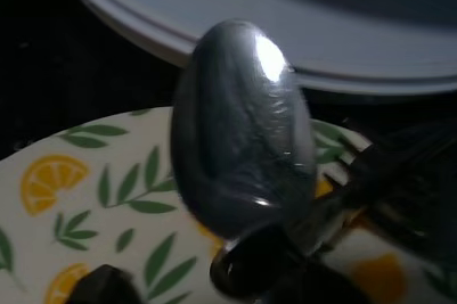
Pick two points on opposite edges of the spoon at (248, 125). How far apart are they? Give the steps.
Physical size ~ 3.4 cm
Edge pixels: (170, 140), (308, 115)
Size in the image = sqrt((308 - 170)**2 + (140 - 115)**2) = 140 px
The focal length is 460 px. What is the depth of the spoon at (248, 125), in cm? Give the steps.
Depth = focal length * physical size / size in the image = 460 * 3.4 / 140 = 11.2 cm
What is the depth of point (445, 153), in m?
0.116
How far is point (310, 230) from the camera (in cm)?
10.5
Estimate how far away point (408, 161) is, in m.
0.115
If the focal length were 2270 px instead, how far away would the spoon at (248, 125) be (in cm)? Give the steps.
Depth = focal length * physical size / size in the image = 2270 * 3.4 / 140 = 55.1 cm
